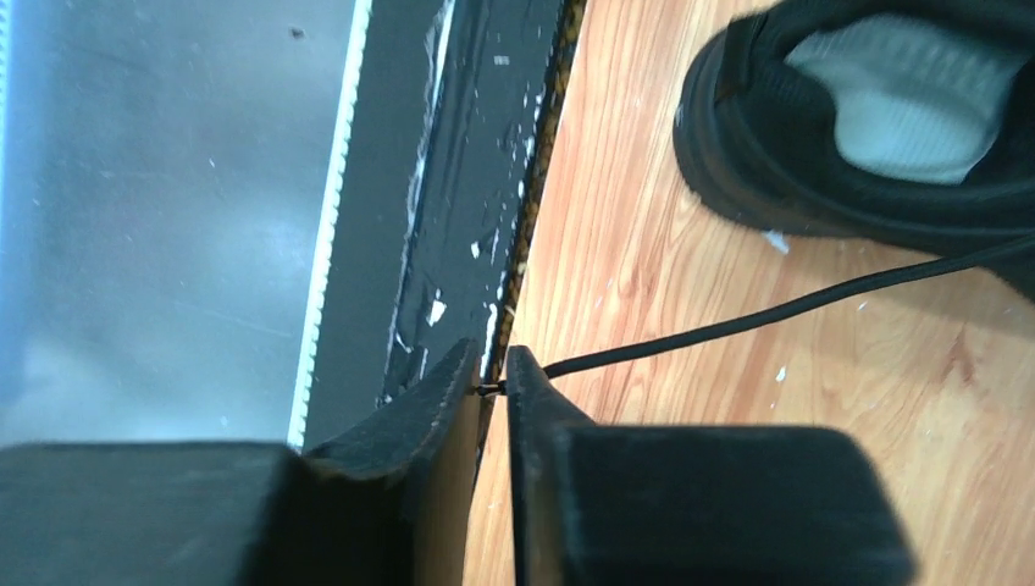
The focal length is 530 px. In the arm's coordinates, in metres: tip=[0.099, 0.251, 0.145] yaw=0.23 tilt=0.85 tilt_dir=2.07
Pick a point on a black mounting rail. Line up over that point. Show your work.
Black mounting rail: pixel (453, 183)
Where the gripper would land: (582, 306)
Gap right in the image ≈ -0.075 m
Gap up in the image ≈ 0.070 m
Image right, in the arm's axes = (cos(yaw), sin(yaw)) = (cos(0.23), sin(0.23)) = (0.974, 0.228)
Image up, in the arm's axes = (-sin(yaw), cos(yaw)) = (-0.228, 0.974)
Move = gap right × image right + gap up × image up = -0.075 × (0.974, 0.228) + 0.070 × (-0.228, 0.974) = (-0.089, 0.051) m
Target = tip + move = (0.099, 0.251) + (-0.089, 0.051) = (0.010, 0.302) m
Length of the move = √((-0.089)² + 0.051²) = 0.103 m
Lined up already (within 0.02 m)? 0.103 ≥ 0.02, so no
